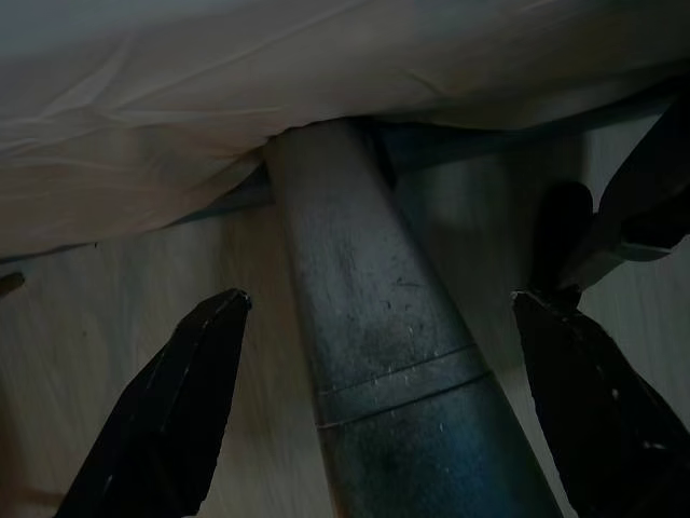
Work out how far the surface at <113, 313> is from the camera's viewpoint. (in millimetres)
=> I'd say 603 mm.
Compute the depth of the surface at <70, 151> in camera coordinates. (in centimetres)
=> 21.4 cm or so.
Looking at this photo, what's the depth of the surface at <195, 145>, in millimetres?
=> 236 mm from the camera.
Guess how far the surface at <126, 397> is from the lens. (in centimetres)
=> 7.2 cm from the camera.
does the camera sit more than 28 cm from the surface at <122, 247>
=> Yes.
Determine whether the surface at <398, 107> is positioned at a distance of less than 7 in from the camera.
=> No.
